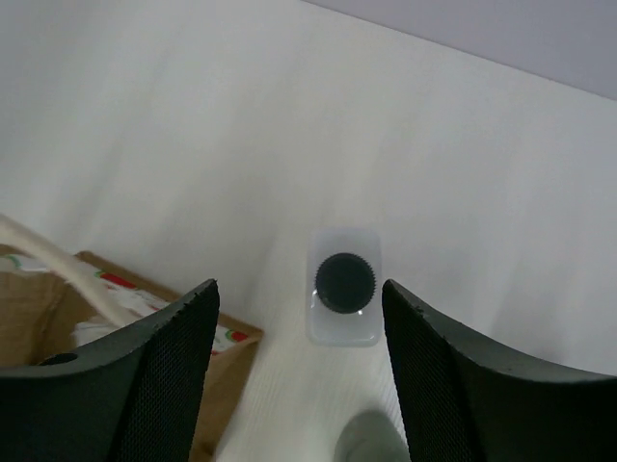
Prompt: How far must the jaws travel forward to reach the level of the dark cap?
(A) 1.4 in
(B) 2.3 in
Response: (A)

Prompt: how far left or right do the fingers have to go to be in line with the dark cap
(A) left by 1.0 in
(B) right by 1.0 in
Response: (B)

